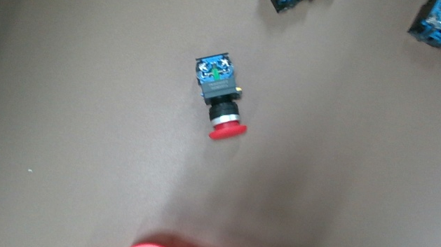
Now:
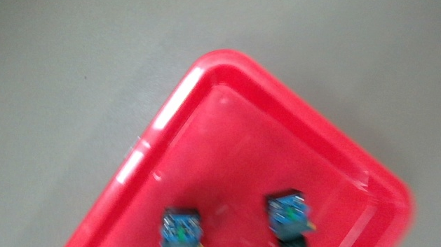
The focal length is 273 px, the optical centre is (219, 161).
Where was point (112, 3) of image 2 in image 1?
[45, 218]
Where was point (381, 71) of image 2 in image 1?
[302, 201]
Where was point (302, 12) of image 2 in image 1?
[209, 173]
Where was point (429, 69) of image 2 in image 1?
[352, 184]
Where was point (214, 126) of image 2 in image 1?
out of view
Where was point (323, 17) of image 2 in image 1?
[230, 170]
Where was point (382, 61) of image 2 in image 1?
[301, 192]
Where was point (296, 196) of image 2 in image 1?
out of view
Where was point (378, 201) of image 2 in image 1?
out of view
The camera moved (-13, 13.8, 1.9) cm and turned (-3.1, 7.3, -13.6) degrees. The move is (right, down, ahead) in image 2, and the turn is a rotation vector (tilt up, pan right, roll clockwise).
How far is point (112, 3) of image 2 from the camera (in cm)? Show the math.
In image 1: (45, 218)
Lens distortion: small
Without the rotation = (45, 218) rotated by (3.1, -7.3, 13.6) degrees = (-15, 157)
Parallax in y = 157 - 3 = 154 px
Pixels from centre = 157 - 161 = -4 px
Depth = (focal length * move down - pixels from centre * move ahead) / parallax = (273 * 13.8 - (-4) * 1.9) / 154 = (3767.4 - (-7.6)) / 154 = 3775 / 154 = 24.5 cm
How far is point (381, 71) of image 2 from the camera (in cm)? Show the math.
In image 1: (302, 201)
Lens distortion: small
Without the rotation = (302, 201) rotated by (3.1, -7.3, 13.6) degrees = (256, 199)
Parallax in y = 199 - 71 = 128 px
Pixels from centre = 199 - 161 = 38 px
Depth = (focal length * move down - pixels from centre * move ahead) / parallax = (273 * 13.8 - 38 * 1.9) / 128 = (3767.4 - 72.2) / 128 = 3695.2 / 128 = 28.9 cm
